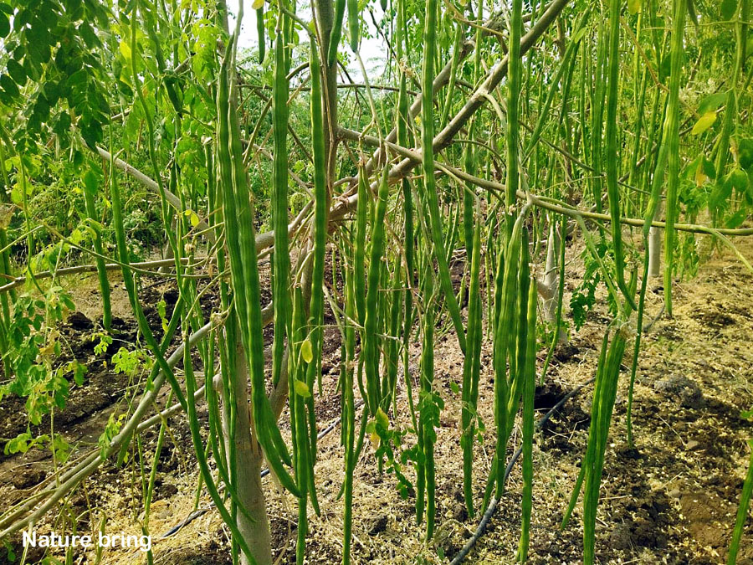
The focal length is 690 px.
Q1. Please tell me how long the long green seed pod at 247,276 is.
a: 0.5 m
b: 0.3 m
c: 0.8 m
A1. a: 0.5 m

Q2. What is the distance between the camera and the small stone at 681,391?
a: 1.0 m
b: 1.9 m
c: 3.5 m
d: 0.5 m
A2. b: 1.9 m

